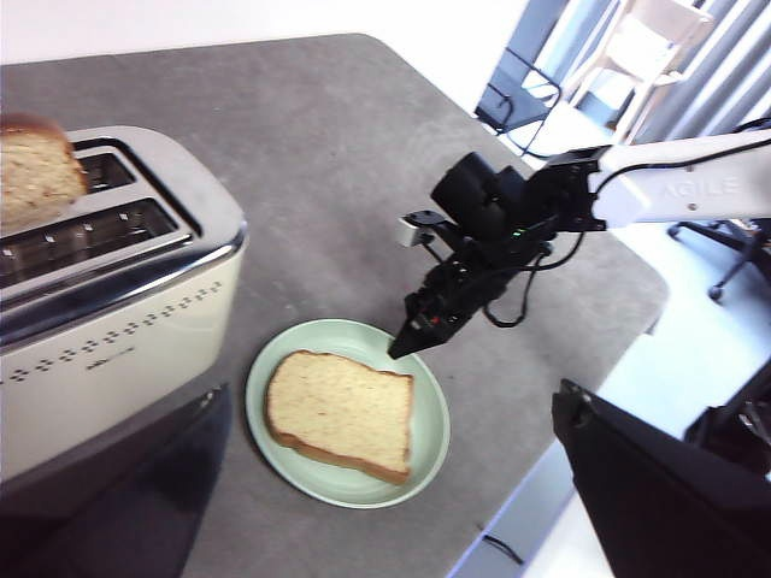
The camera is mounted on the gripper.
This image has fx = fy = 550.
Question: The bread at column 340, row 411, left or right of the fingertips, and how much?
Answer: 5.1 cm left.

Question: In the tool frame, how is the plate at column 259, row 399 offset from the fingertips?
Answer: 12.6 cm left, then 20.3 cm down, then 32.8 cm forward.

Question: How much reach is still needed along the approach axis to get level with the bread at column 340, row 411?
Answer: 33.0 cm.

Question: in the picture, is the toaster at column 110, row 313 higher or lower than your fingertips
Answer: Higher.

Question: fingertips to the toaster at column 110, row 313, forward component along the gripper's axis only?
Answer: 19.5 cm.

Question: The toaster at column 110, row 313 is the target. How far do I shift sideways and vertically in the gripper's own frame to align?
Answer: 17.4 cm left, then 6.0 cm down.

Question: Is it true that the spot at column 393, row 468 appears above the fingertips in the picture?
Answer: No.

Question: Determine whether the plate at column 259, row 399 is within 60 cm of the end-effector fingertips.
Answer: Yes.

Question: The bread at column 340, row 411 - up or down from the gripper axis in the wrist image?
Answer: Down.

